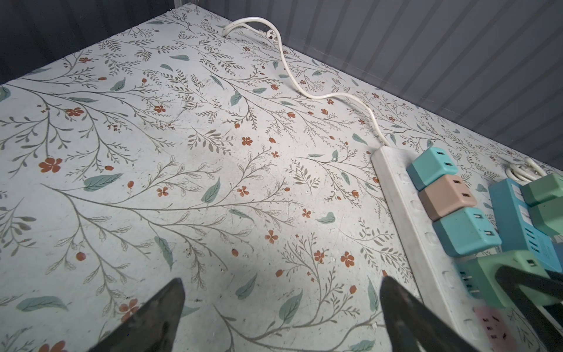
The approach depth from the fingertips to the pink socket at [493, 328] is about five centimetres.
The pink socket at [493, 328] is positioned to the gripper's right.
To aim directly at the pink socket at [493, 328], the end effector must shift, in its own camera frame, down.
